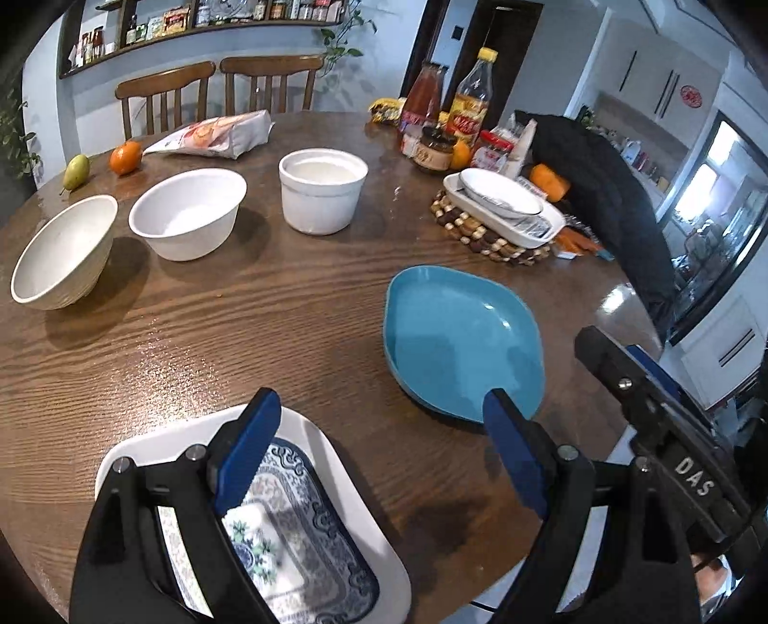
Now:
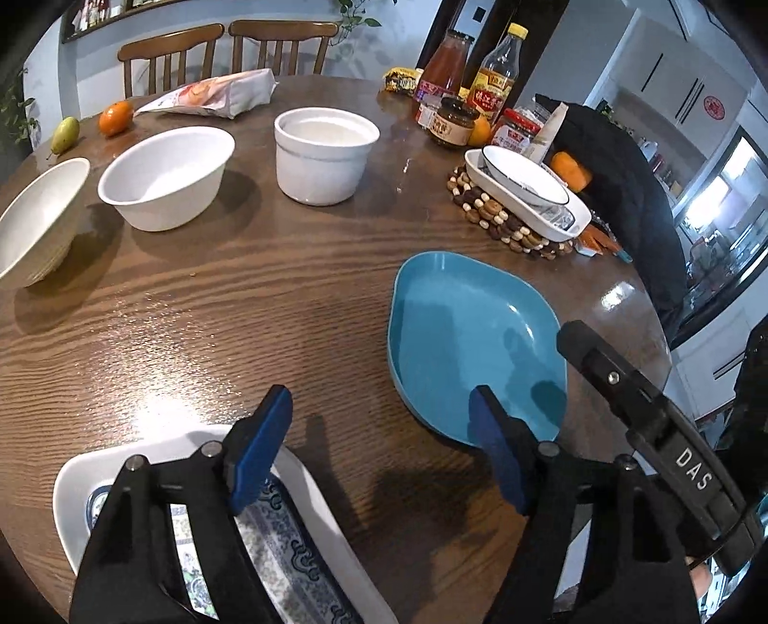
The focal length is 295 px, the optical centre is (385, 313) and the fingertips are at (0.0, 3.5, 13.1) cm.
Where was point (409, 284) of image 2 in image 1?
[399, 295]
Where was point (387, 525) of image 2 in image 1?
[395, 490]
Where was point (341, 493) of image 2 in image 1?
[354, 463]
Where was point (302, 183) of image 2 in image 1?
[306, 217]
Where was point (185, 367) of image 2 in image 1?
[218, 369]
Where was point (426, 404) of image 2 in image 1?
[420, 389]
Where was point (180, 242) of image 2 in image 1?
[204, 269]
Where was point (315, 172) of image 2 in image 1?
[316, 207]
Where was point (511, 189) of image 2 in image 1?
[487, 206]
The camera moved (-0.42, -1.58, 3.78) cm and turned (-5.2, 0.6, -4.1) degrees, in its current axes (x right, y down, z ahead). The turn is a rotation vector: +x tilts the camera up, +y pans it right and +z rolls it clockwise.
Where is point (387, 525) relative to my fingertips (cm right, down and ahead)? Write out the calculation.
In image 1: (395, 490)
Lens distortion: too large to triangulate
Estimated depth: about 11.8 cm
Right of the camera: about 0.1 cm
Down from the camera: about 10.5 cm
Offset = (right, down, depth) - fingertips = (0.1, 10.5, 11.8) - (0.0, 3.5, 13.1) = (0.1, 7.0, -1.3) cm
Between the fingers? no
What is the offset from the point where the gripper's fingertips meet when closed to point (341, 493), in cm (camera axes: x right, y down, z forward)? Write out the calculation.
In image 1: (354, 463)
Lens distortion: too large to triangulate
Estimated depth: about 12.2 cm
Right of the camera: about -2.2 cm
Down from the camera: about 8.7 cm
Offset = (right, down, depth) - fingertips = (-2.2, 8.7, 12.2) - (0.0, 3.5, 13.1) = (-2.2, 5.2, -0.9) cm
Between the fingers? no
